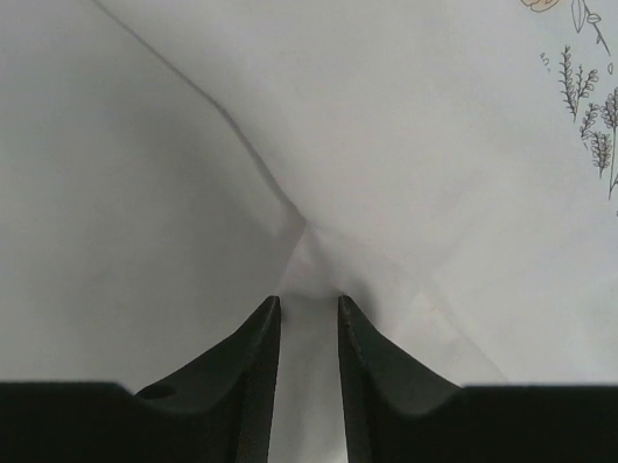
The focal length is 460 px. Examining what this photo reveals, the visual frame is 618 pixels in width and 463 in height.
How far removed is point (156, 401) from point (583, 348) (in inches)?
8.64

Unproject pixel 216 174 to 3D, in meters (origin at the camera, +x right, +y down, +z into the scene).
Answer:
(-0.029, -0.018, 0.146)

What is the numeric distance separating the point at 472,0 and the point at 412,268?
0.096m

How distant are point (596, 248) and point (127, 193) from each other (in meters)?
0.197

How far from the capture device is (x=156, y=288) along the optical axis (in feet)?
0.492

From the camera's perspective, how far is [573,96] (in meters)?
0.178

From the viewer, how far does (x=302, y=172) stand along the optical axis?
0.154m

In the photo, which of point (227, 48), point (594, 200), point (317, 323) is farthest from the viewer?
point (594, 200)

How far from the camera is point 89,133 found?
0.434 ft

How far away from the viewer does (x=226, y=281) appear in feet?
0.513

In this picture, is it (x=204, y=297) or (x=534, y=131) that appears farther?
(x=534, y=131)

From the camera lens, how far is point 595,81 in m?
0.180

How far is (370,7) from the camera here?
147 mm

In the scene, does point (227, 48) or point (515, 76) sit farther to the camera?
point (515, 76)

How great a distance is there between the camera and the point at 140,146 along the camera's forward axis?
0.451 feet

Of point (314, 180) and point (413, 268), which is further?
point (413, 268)

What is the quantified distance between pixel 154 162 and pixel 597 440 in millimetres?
133

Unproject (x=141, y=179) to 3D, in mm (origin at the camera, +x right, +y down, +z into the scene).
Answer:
(-51, -16, 140)

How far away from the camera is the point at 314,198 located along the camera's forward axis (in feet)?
0.517

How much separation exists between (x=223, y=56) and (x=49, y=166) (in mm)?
60

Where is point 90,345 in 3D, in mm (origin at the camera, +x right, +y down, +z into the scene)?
(-72, 37, 148)

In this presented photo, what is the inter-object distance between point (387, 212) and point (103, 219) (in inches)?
3.77

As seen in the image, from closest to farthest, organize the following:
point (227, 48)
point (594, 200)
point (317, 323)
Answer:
point (227, 48)
point (317, 323)
point (594, 200)
